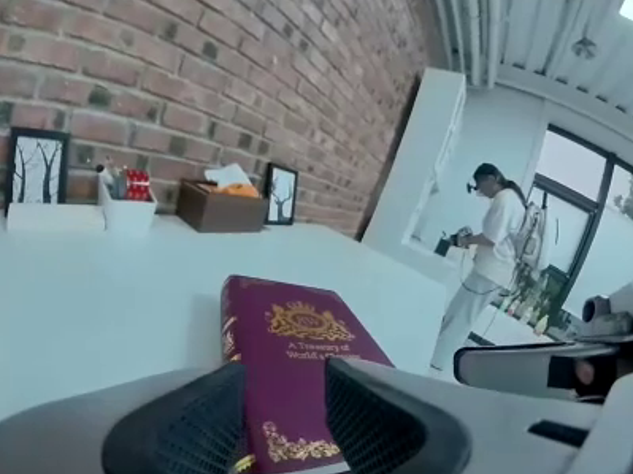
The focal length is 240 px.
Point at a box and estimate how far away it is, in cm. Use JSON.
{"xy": [205, 211], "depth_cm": 48.3}
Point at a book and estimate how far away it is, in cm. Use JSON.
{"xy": [283, 328], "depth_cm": 22.2}
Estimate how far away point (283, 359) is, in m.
0.187
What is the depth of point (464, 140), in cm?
201.1
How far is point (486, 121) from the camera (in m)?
1.868
